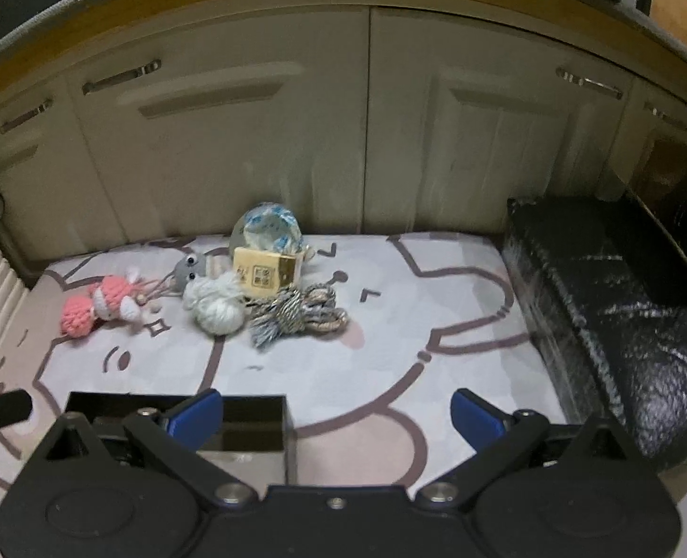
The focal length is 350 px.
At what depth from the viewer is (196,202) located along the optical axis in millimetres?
420

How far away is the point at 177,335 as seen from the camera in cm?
35.0

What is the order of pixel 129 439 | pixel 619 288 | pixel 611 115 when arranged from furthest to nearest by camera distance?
1. pixel 611 115
2. pixel 619 288
3. pixel 129 439

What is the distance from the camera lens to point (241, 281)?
37.0 cm

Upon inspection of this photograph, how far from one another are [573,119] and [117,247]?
25.63 inches

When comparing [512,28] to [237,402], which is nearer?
[237,402]

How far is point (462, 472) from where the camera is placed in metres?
0.058

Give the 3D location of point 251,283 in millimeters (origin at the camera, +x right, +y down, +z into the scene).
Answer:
(-99, 5, 373)

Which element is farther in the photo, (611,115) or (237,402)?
(611,115)

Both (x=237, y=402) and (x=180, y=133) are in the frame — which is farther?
(x=180, y=133)

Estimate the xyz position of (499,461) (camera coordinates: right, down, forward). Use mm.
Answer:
(33, 38, 61)

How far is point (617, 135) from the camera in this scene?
1.118ft

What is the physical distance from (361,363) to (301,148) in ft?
0.793

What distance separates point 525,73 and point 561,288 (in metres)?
0.238

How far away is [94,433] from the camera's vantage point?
63mm

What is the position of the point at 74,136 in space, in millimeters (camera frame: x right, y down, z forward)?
(-333, -187, 319)

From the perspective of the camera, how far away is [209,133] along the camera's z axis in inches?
13.90

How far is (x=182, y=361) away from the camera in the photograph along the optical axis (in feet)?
1.071

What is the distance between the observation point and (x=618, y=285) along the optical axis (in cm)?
29.3

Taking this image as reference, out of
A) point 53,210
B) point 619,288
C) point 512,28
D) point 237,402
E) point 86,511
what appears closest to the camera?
point 86,511

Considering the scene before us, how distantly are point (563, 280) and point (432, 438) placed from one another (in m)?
0.207

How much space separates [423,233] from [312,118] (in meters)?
0.208

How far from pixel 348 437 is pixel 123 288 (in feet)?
0.972
